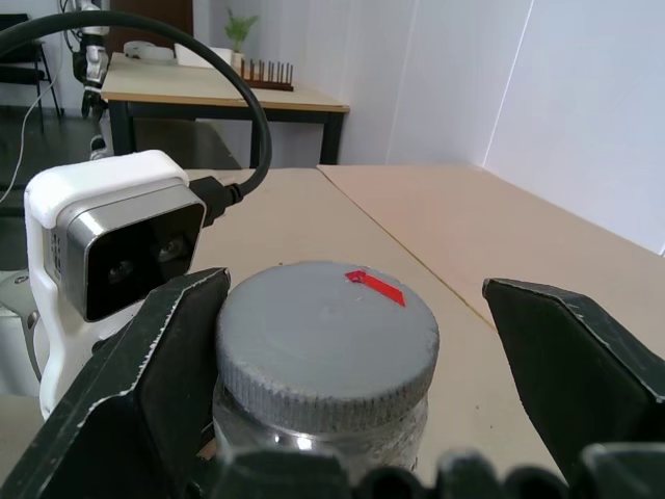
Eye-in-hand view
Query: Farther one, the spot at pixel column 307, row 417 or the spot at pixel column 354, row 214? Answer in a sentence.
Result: Between the spot at pixel column 307, row 417 and the spot at pixel column 354, row 214, the object deeper in the scene is the spot at pixel column 354, row 214.
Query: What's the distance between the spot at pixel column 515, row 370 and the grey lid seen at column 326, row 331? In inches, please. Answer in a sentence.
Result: The vector from the spot at pixel column 515, row 370 to the grey lid seen at column 326, row 331 has a length of 1.7 inches.
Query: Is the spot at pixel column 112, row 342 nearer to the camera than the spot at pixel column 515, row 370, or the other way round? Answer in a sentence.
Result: Measured from the camera, the closer of the spot at pixel column 515, row 370 and the spot at pixel column 112, row 342 is the spot at pixel column 112, row 342.
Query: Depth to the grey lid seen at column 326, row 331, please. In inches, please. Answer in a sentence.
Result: The depth of the grey lid seen at column 326, row 331 is 3.1 inches.
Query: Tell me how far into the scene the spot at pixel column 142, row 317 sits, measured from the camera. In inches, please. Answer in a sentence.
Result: In this image, the depth of the spot at pixel column 142, row 317 is roughly 2.8 inches.
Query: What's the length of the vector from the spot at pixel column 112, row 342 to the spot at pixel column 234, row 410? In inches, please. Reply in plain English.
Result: Straight-line distance, the spot at pixel column 112, row 342 to the spot at pixel column 234, row 410: 0.9 inches.
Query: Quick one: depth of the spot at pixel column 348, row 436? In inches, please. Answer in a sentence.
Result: The spot at pixel column 348, row 436 is at a depth of 2.6 inches.
